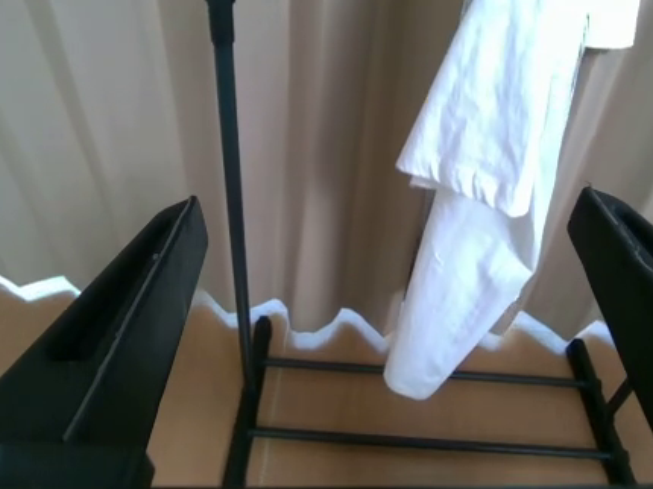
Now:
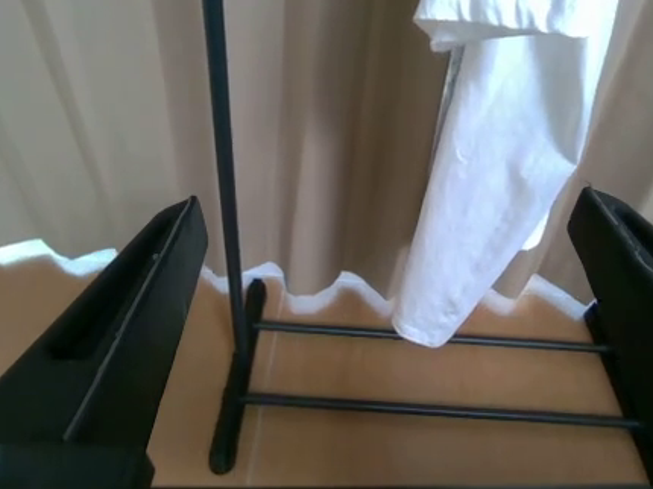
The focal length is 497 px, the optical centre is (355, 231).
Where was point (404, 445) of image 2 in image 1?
[397, 477]
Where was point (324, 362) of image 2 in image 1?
[325, 396]
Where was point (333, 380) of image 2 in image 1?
[333, 414]
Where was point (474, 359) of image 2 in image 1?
[463, 394]
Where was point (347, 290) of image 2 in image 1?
[346, 326]
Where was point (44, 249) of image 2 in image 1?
[66, 286]
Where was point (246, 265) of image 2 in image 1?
[254, 301]
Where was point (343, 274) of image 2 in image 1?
[343, 310]
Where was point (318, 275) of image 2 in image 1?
[319, 314]
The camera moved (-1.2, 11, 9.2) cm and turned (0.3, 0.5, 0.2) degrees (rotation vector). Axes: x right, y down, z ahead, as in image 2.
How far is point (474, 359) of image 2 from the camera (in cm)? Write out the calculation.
Match in image 1: (463, 394)
Lens distortion: small
With the camera's turn undone = (463, 394) rotated by (-0.3, -0.5, -0.2) degrees = (459, 396)
Disparity in y = 396 - 359 = 37 px
Pixels from centre = 396 - 231 = 165 px
Depth = (focal length * move down - pixels from centre * move ahead) / disparity = (497 * 11 - 165 * 9.2) / 37 = (5467 - 1518) / 37 = 3949 / 37 = 106.7 cm
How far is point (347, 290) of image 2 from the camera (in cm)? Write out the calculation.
Match in image 1: (346, 326)
Lens distortion: small
With the camera's turn undone = (346, 326) rotated by (-0.3, -0.5, -0.2) degrees = (342, 329)
Disparity in y = 329 - 290 = 39 px
Pixels from centre = 329 - 231 = 98 px
Depth = (focal length * move down - pixels from centre * move ahead) / disparity = (497 * 11 - 98 * 9.2) / 39 = (5467 - 901.6) / 39 = 4565.4 / 39 = 117.1 cm
